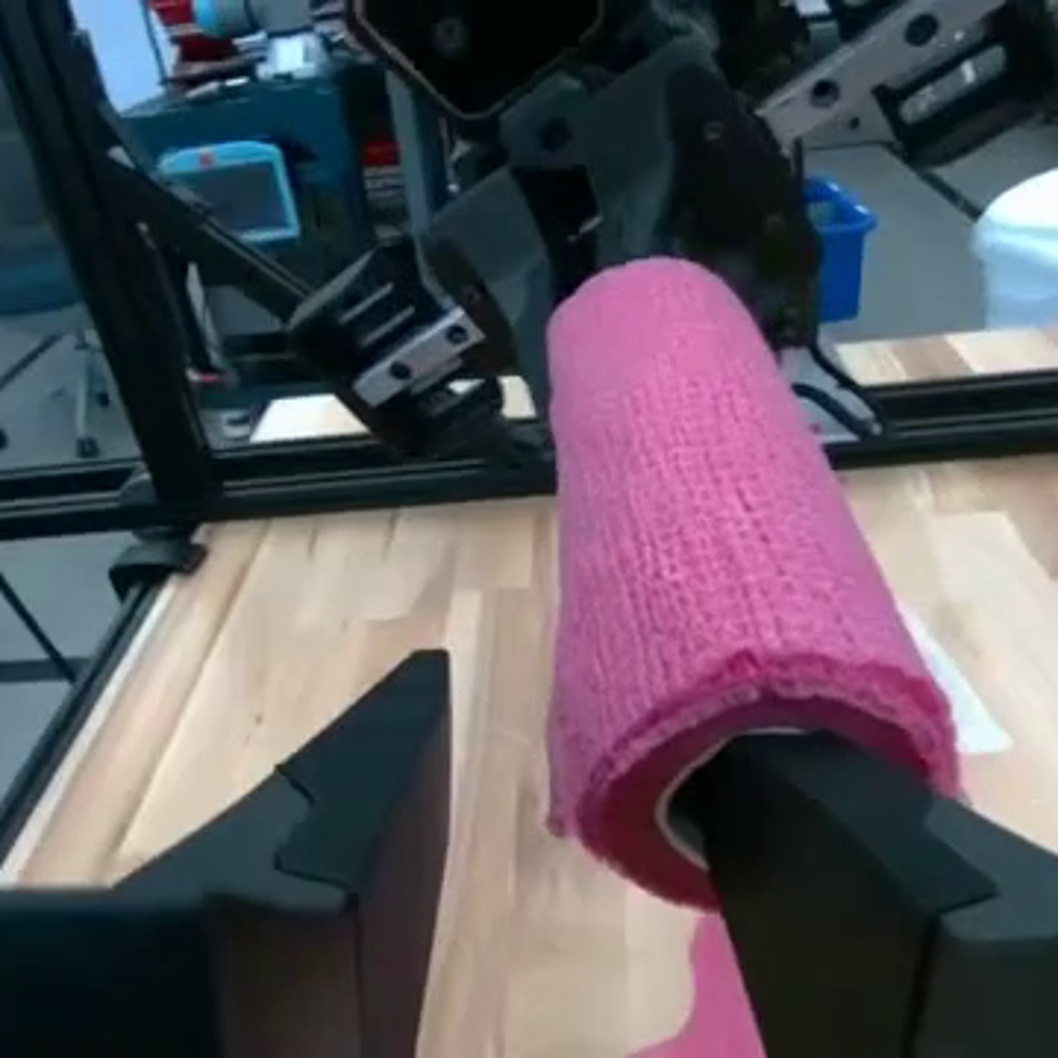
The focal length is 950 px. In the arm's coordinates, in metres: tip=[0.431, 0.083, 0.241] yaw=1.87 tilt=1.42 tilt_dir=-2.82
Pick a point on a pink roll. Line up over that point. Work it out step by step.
Pink roll: at (730, 627)
Going straight down, the gripper lands at: (581, 692)
Error right in the image ≈ 0.015 m
Error up in the image ≈ -0.016 m (measured parallel to the ground, though from here the point appears above the landing spot)
Image right, in the arm's axes = (cos(yaw), sin(yaw)) = (cos(1.87), sin(1.87)) = (-0.295, 0.956)
Image up, in the arm's axes = (-sin(yaw), cos(yaw)) = (-0.956, -0.295)
Move = error right * image right + error up * image up = 0.015 * (-0.295, 0.956) + (-0.016) * (-0.956, -0.295) = (0.011, 0.019) m
Goal = tip + move = (0.431, 0.083) + (0.011, 0.019) = (0.442, 0.102) m
Distance to move = sqrt(0.011^2 + 0.019^2) = 0.022 m
Lined up before the move (within 0.02 m)? 0.022 >= 0.02, so no
